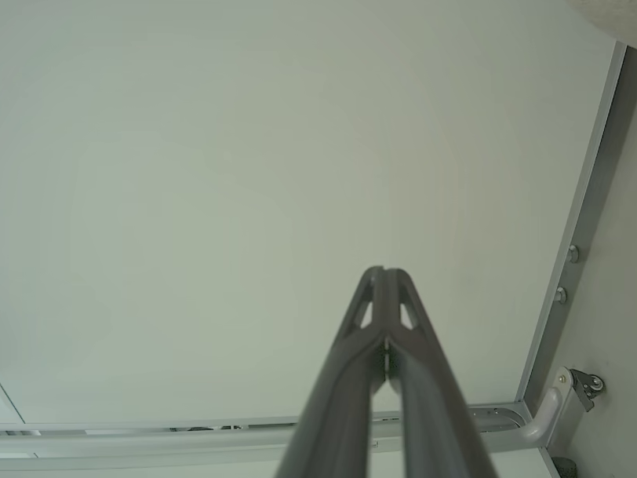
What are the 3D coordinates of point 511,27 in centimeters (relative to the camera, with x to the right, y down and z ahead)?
(27.6, -30.5, 52.2)

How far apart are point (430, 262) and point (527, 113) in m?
0.304

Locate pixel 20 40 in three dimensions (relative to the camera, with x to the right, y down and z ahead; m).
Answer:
(-0.406, -0.272, 0.569)

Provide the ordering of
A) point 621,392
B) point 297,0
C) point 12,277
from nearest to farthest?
point 297,0 → point 621,392 → point 12,277

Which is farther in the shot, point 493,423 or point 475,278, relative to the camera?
point 493,423

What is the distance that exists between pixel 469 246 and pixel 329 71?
387mm

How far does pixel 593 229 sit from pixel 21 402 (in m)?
1.252

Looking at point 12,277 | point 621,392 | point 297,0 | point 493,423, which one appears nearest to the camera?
point 297,0

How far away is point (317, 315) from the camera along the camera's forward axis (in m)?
0.769

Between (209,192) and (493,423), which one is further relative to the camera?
(493,423)

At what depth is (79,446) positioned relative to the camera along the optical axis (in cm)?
80.7

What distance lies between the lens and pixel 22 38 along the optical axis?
0.568 m

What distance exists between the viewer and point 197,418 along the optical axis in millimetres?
906

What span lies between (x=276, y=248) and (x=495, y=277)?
42.2 centimetres

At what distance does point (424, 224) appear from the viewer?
67.1 cm

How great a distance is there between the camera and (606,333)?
0.648 m

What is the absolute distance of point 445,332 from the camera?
77.8 cm

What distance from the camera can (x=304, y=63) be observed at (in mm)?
573

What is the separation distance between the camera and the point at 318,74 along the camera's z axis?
578 mm

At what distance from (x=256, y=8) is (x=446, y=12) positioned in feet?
0.870

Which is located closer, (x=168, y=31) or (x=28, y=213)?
(x=168, y=31)

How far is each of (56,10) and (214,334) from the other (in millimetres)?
569

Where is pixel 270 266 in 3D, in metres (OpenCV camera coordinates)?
(-0.086, 0.051, 0.722)
